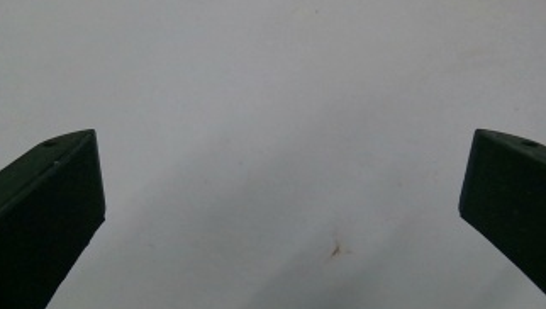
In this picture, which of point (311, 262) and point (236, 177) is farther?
point (236, 177)

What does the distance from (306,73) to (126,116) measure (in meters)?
0.10

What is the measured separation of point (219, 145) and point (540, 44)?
0.529 ft

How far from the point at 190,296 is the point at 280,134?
7.9 cm

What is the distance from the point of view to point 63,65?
21.3cm

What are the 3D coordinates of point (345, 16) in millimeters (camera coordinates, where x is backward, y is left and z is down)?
(-204, -40, -77)

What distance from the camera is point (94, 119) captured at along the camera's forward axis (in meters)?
0.19

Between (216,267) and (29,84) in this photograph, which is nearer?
(216,267)

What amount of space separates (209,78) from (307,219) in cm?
9.2

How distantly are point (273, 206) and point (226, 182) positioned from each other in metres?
0.02

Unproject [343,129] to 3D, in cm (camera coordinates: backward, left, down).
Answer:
(-17.2, -3.2, -1.1)

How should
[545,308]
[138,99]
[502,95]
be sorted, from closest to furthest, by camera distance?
[545,308] → [502,95] → [138,99]

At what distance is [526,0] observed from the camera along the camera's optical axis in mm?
194

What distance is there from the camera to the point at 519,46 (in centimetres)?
18.1

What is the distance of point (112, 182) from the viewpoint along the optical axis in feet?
0.57

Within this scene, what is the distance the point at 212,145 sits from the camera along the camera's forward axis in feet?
0.58

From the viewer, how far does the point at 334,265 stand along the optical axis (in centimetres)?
14.5

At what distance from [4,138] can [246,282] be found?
0.16 meters

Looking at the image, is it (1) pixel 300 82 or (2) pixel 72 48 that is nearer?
(1) pixel 300 82

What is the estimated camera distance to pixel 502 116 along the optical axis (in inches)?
6.51

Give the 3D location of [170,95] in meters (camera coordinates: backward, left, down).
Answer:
(-0.192, 0.055, -0.031)

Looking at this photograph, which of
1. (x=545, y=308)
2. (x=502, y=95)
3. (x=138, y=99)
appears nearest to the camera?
(x=545, y=308)

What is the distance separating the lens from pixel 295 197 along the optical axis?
159 millimetres
